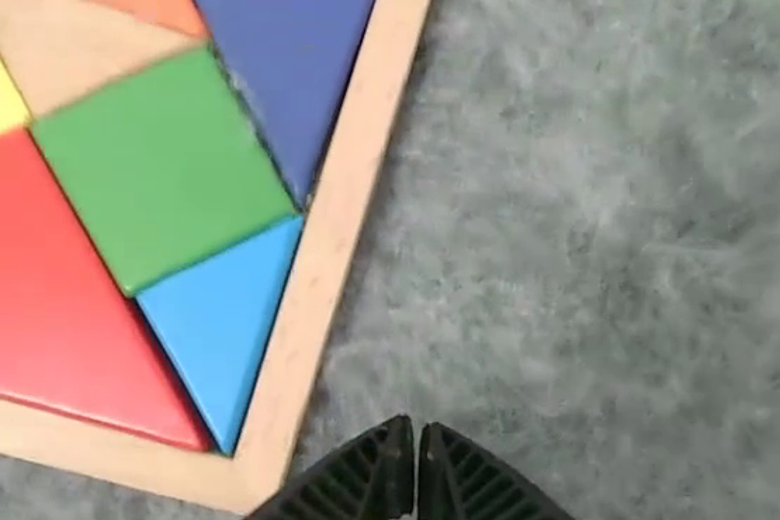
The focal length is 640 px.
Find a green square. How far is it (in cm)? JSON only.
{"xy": [163, 169], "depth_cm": 12.2}
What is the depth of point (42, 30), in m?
0.119
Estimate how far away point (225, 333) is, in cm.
12.6
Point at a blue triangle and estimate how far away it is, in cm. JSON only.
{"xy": [211, 312], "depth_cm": 12.5}
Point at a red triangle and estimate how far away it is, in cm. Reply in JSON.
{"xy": [79, 354], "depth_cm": 12.1}
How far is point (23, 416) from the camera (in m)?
0.121
